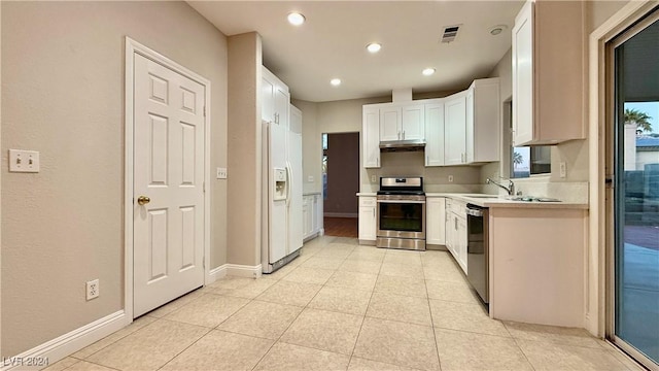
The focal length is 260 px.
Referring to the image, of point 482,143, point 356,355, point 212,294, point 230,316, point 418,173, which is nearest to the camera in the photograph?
point 356,355

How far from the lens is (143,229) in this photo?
6.66 feet

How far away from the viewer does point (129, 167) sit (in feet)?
6.22

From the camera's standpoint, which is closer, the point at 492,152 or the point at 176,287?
the point at 176,287

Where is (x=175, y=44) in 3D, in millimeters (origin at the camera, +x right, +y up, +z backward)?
(-1381, 1261, -2318)

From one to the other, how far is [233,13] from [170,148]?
147 centimetres

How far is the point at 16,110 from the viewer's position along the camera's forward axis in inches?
52.8

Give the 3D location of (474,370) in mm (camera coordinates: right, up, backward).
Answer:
(796, -1016, -1421)

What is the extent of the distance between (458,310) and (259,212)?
85.1 inches

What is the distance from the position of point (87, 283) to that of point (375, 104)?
441cm

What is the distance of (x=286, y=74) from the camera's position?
4.07 m

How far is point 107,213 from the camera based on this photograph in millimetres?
1764

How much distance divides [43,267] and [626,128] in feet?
11.9

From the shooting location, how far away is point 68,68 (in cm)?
155

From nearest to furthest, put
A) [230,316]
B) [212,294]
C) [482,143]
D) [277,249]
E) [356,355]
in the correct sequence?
[356,355] → [230,316] → [212,294] → [277,249] → [482,143]

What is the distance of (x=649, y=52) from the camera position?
1.52m

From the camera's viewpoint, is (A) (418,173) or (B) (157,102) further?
(A) (418,173)

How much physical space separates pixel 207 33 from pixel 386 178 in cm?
343

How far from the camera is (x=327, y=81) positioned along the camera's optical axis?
170 inches

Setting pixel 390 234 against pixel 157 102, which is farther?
pixel 390 234

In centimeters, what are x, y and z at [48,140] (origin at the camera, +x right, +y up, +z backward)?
(-159, 25, -146)

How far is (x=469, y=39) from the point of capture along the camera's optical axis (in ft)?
9.87

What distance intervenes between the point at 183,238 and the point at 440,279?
267cm
